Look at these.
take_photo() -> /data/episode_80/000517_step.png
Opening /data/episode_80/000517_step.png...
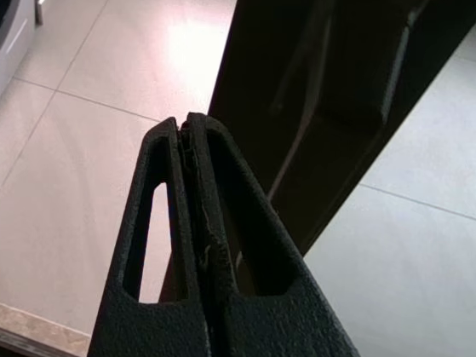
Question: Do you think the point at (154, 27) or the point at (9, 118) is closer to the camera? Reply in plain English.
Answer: Pretty sure it's the point at (9, 118).

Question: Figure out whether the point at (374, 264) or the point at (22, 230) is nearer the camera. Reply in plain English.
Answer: The point at (22, 230) is closest.

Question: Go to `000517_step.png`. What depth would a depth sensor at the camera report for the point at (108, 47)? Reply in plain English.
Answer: Looks like 1.73 m.

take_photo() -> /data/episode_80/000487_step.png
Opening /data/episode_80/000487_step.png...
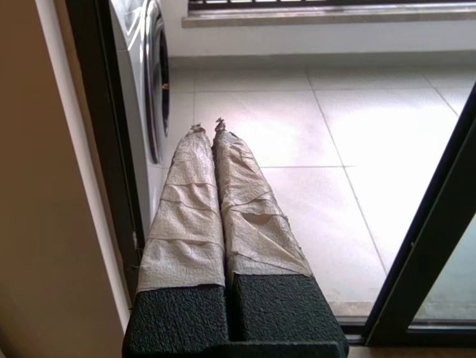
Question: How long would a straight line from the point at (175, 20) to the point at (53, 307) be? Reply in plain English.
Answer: About 1.89 m apart.

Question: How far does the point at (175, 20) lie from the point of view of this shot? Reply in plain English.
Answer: About 2.32 m.

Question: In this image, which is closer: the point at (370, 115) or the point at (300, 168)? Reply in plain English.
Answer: The point at (300, 168) sits closer.

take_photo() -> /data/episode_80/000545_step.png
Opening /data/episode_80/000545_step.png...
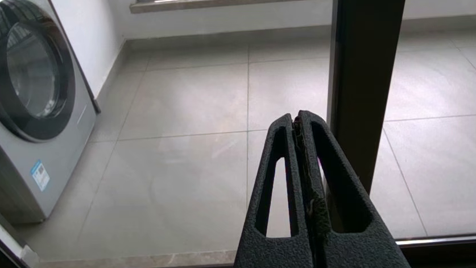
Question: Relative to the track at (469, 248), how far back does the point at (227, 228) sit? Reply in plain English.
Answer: About 0.36 m.

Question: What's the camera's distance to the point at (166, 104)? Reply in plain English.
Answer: Roughly 2.02 m from the viewpoint.

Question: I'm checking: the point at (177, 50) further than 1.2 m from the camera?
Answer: yep

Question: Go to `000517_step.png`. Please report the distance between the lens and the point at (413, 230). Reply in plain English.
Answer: I'd say 1.66 m.

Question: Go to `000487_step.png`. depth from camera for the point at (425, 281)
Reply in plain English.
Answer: About 1.04 m.

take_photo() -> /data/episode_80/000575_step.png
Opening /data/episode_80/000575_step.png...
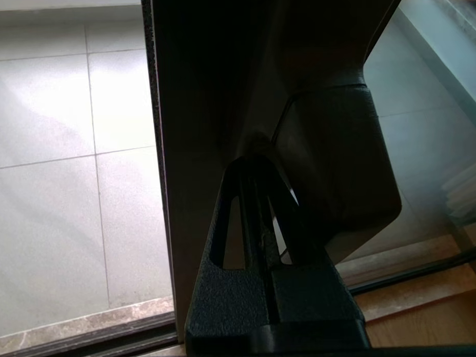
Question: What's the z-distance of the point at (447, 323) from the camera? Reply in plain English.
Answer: Depth: 1.33 m.

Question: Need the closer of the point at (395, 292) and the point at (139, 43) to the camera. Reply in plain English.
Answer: Looks like the point at (395, 292).

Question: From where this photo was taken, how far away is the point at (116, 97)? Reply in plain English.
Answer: 1.60 m, roughly.

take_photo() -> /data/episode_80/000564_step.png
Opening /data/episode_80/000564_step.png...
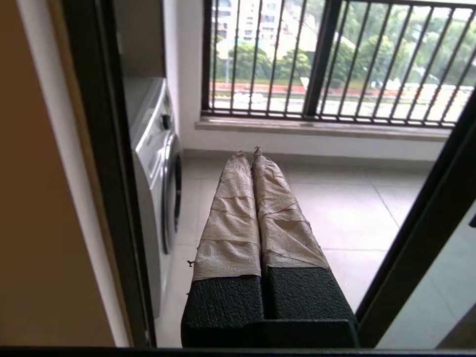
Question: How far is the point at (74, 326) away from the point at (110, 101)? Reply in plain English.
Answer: About 0.49 m.

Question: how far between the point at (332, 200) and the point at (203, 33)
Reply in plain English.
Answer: About 1.45 m, straight-line.

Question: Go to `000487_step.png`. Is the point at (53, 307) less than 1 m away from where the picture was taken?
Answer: yep

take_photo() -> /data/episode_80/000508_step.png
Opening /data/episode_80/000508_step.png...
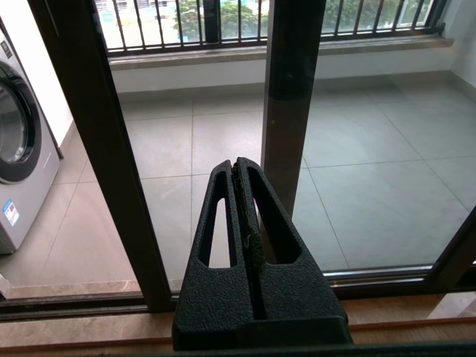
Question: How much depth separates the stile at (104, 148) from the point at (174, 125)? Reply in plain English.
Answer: Just about 1.46 m.

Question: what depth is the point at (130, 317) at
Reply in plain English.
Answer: 1.12 m.

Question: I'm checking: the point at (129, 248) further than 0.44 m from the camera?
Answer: yep

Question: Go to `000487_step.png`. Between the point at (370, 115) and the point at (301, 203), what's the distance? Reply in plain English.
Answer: About 0.74 m, straight-line.

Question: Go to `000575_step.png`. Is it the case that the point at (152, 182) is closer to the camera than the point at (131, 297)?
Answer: nope

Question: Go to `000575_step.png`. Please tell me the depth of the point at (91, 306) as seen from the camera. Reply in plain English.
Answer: Looks like 1.15 m.

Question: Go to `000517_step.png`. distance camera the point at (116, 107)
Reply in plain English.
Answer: The point at (116, 107) sits about 1.62 m away.

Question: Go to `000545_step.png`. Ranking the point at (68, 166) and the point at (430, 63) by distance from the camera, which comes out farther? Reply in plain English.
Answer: The point at (430, 63) sits farther back.

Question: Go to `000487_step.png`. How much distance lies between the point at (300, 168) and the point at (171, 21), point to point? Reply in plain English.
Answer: roughly 1.14 m

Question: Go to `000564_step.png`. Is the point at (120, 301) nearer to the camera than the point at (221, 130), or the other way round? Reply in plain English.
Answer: The point at (120, 301) is nearer the lens.

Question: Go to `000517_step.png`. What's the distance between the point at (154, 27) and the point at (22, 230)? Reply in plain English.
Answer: My estimate is 0.83 m.

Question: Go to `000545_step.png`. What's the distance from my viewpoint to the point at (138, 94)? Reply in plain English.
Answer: 2.11 m or so.

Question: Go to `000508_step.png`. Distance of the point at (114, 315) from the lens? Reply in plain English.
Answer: I'd estimate 1.13 m.

